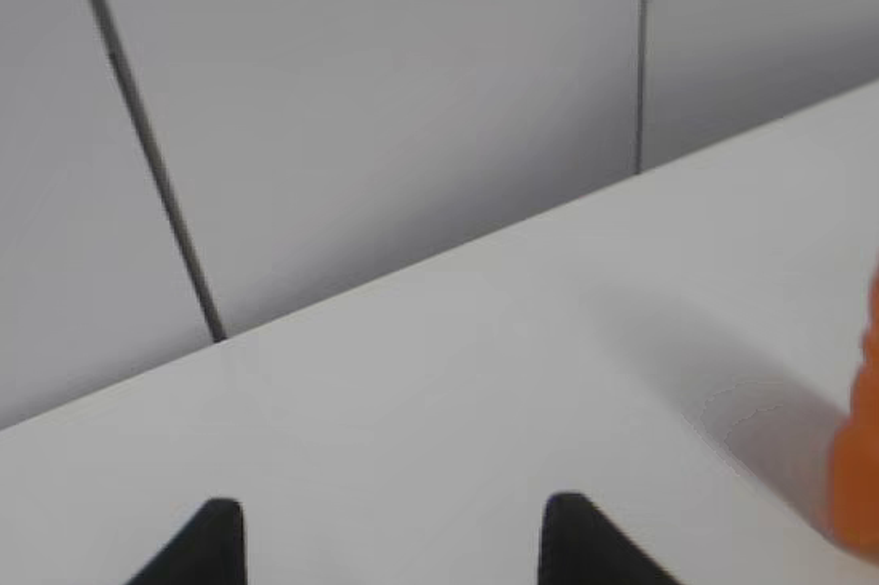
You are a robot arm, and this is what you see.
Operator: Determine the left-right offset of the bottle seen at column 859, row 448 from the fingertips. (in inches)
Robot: It comes to 6.5 in right.
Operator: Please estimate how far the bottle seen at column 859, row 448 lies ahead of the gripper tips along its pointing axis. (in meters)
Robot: Estimated 0.143 m.
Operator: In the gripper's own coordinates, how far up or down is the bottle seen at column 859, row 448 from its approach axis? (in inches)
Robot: Move the gripper 2.5 in down.
